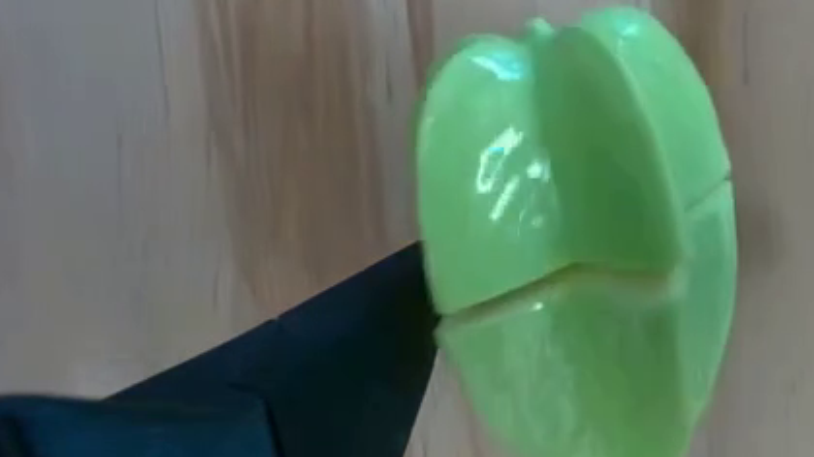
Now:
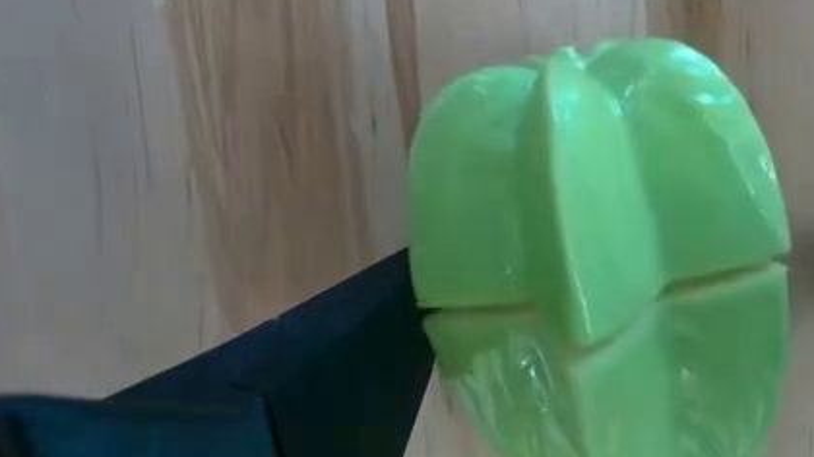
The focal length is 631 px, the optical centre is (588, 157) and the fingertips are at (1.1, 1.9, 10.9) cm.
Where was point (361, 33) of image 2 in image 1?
[379, 1]
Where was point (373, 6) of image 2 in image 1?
out of view
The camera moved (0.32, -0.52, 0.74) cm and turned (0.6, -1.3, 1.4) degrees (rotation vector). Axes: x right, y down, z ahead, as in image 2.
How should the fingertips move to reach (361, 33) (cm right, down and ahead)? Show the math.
In image 1: (379, 1)
Lens distortion: small
With the camera's turn undone = (379, 1) rotated by (-0.6, 1.3, -1.4) degrees = (392, 14)
Parallax in x = 392 - 361 = 31 px
Pixels from centre = 392 - 588 = -196 px
Depth = (focal length * move right - pixels from centre * move ahead) / parallax = (631 * 0.32 - (-196) * 0.74) / 31 = (201.92 - (-145.04)) / 31 = 346.96 / 31 = 11.2 cm
Right of the camera = (x - centre x) * depth / focal length = (361 - 588) * 11.2 / 631 = -4.0 cm
Down from the camera = (y - centre y) * depth / focal length = (33 - 157) * 11.2 / 631 = -2.2 cm
Offset = (right, down, depth) - fingertips = (-4.0, -2.2, 11.2) - (1.1, 1.9, 10.9) = (-5.1, -4.1, 0.3) cm
Would closing now pinch that exact spot? no
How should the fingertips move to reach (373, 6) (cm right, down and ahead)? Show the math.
In image 1: out of view, so can't triangulate
Depth ≈ 11.4 cm
Right of the camera = (x - centre x) * depth / focal length = (373 - 588) * 11.4 / 631 = -3.9 cm
Down from the camera = (y - centre y) * depth / focal length = (6 - 157) * 11.4 / 631 = -2.7 cm
Offset = (right, down, depth) - fingertips = (-3.9, -2.7, 11.4) - (1.1, 1.9, 10.9) = (-5.0, -4.6, 0.5) cm
Would closing now pinch that exact spot? no
